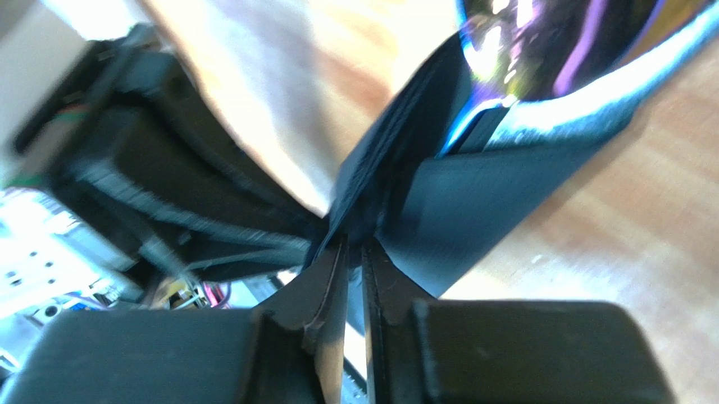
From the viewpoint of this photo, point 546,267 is eleven centimetres away.
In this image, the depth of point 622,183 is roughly eight centimetres.
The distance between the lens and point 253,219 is fourteen centimetres.
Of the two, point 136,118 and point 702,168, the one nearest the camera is point 702,168.
